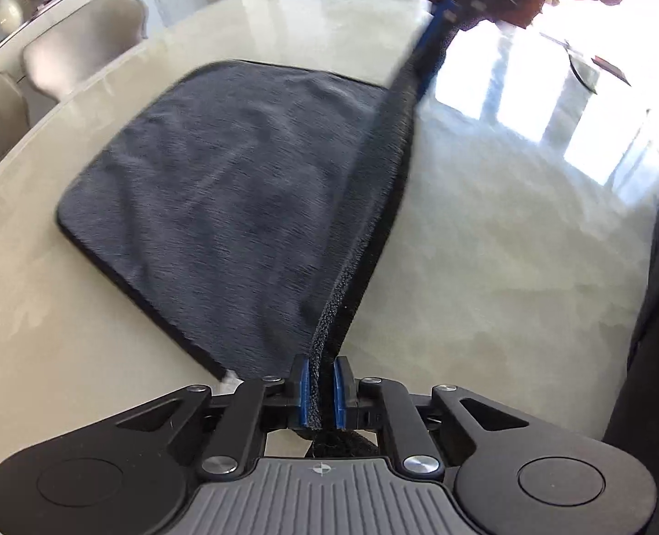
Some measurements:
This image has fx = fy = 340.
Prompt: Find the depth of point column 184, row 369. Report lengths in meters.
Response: 0.191 m.

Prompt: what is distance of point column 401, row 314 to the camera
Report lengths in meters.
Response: 0.196 m.

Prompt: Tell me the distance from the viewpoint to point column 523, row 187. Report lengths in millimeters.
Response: 235 mm.

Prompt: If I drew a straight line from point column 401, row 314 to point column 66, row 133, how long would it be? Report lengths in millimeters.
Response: 525 mm.

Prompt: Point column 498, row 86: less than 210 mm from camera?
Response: No.

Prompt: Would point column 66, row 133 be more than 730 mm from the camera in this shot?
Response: No.

